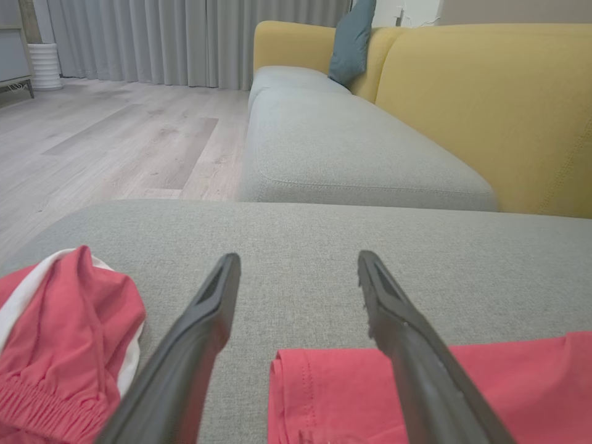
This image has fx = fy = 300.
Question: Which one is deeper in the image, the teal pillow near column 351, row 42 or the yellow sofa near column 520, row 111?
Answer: The teal pillow

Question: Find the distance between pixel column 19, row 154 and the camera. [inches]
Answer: 54.4 in

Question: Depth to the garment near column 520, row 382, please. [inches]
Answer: 7.0 in

